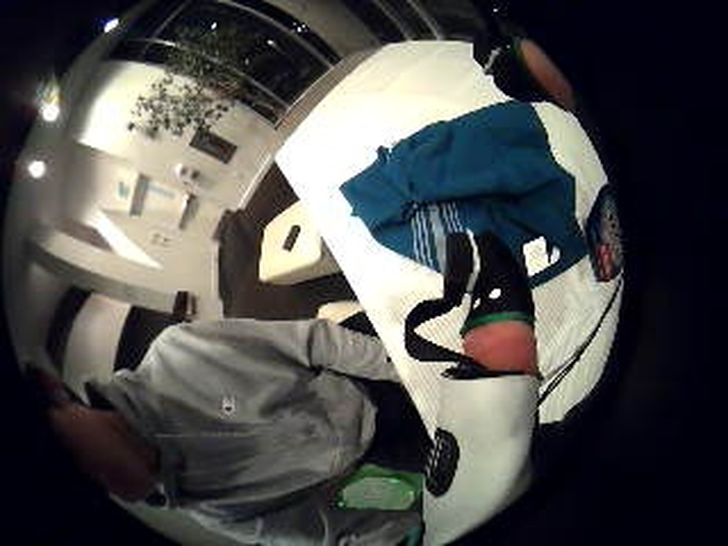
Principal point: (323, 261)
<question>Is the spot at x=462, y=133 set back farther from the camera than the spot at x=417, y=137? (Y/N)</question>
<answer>N</answer>
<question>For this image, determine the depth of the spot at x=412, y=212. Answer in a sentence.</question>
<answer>Its depth is about 0.244m.</answer>
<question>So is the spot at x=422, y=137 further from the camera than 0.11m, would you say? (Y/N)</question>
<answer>Y</answer>
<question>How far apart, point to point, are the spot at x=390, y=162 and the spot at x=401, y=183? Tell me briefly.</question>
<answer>Close to 0.053m.</answer>
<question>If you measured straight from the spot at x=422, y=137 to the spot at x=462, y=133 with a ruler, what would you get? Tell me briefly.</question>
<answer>Just about 0.080m.</answer>
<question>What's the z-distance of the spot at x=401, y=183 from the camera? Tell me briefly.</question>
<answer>Depth: 0.257m.</answer>
